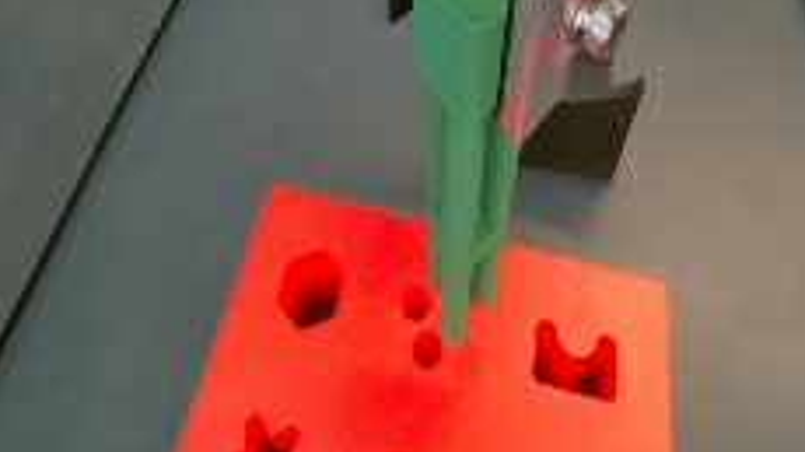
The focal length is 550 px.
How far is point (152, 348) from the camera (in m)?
0.331
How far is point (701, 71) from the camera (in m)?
0.433
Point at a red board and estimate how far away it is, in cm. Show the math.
Location: (540, 446)
Edge pixels: (197, 394), (666, 394)
Size in the image = 666 − 197 = 469 px
Actual size ≈ 23.2 cm
Distance = focal length × actual size / size in the image = 550 × 23.2 / 469 = 27.2 cm
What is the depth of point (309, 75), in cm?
43.3
